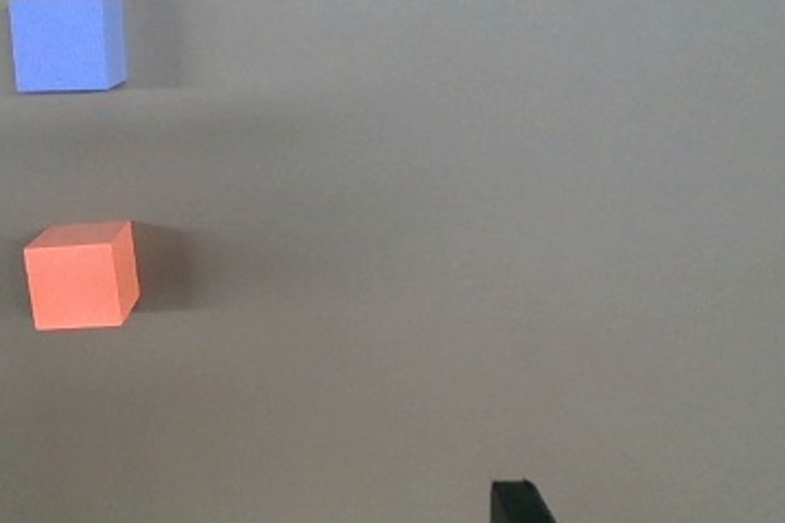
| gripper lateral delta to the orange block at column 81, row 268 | Left: 13 centimeters |
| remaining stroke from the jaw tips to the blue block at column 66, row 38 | 39 centimeters |
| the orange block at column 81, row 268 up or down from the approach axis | Down |
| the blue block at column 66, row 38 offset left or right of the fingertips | Left: 13 centimeters |
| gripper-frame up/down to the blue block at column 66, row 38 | Up: 11 centimeters |
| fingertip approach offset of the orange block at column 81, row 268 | 42 centimeters |
